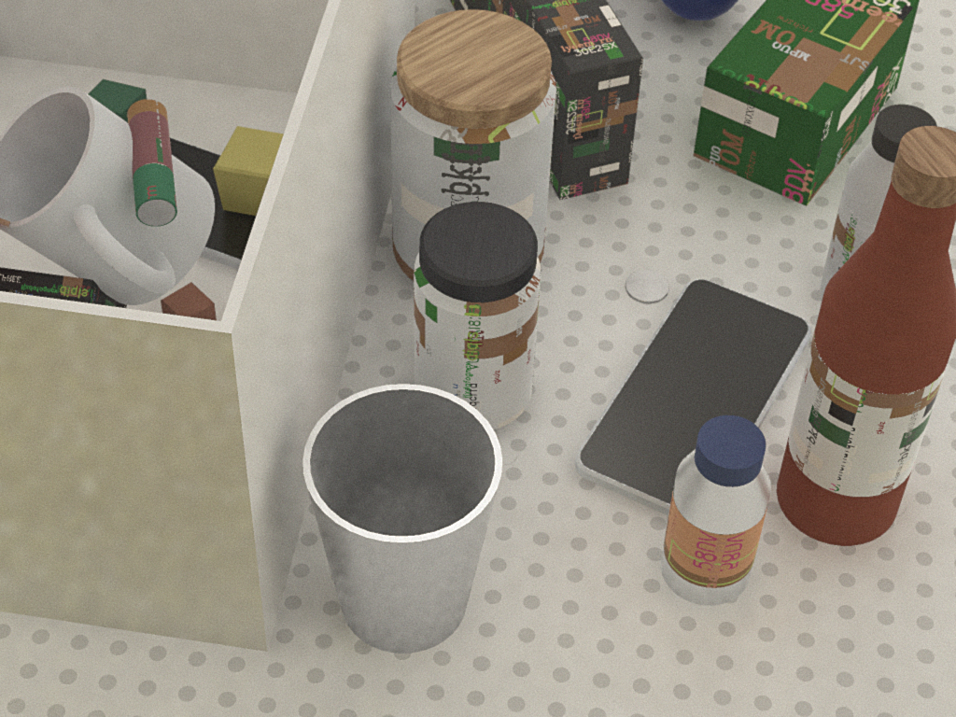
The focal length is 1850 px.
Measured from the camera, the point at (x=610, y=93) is 995mm away.
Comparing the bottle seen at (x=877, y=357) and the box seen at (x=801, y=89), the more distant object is the box.
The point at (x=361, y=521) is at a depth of 859mm.
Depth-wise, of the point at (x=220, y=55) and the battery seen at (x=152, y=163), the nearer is the battery seen at (x=152, y=163).
